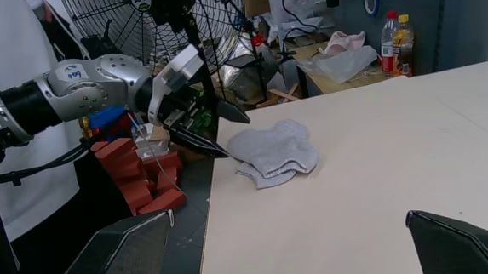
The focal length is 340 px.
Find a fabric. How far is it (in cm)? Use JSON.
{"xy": [277, 153], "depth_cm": 50.0}
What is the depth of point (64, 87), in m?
0.342
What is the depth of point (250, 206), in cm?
42.1
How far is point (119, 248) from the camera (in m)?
0.069
